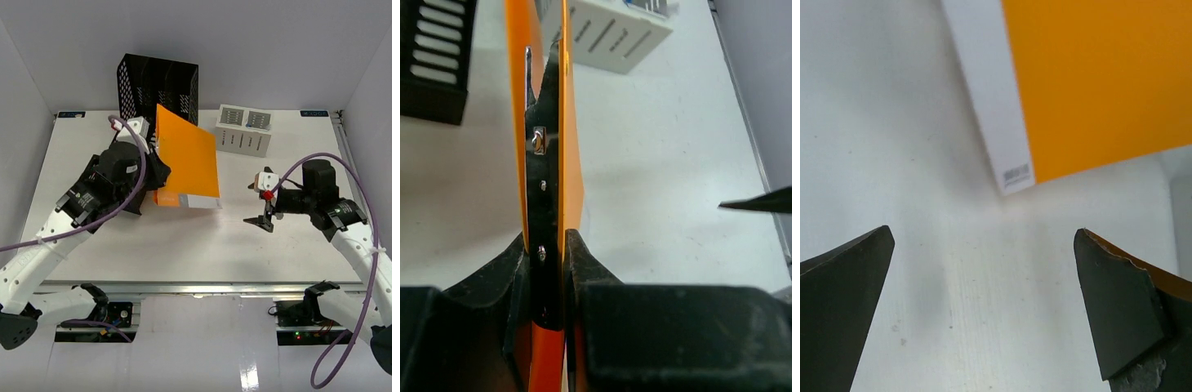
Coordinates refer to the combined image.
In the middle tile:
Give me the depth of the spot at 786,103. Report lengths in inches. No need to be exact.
28 in
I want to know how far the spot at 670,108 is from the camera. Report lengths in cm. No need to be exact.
64 cm
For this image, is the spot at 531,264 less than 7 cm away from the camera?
No
